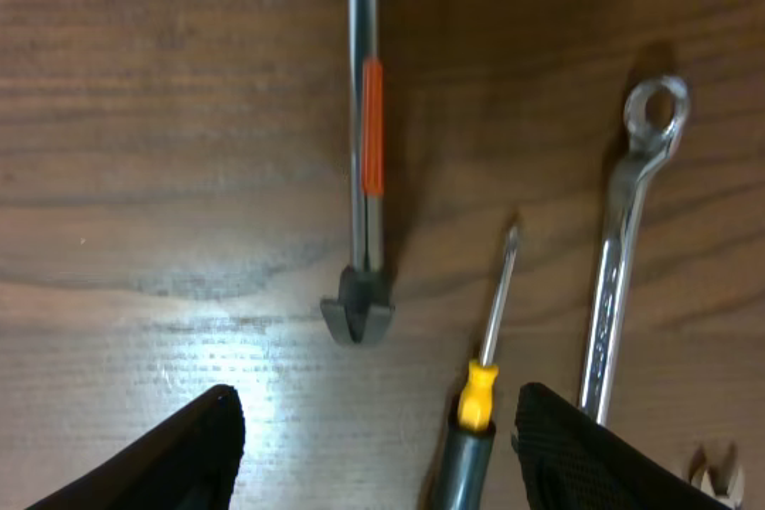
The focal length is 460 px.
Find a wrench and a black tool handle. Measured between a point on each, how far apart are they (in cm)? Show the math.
Wrench: at (653, 142), depth ≈ 14.8 cm
Black tool handle: at (455, 486), depth ≈ 17.1 cm
Offset across the image ≈ 13.7 cm
Depth offset = 17.1 − 14.8 = 2.3 cm
Straight-line distance = √(offset across the image² + depth offset²) = √(13.7² + 2.3²) = 13.9 cm
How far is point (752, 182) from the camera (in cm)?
15.7
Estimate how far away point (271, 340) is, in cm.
17.1
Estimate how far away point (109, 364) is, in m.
0.173
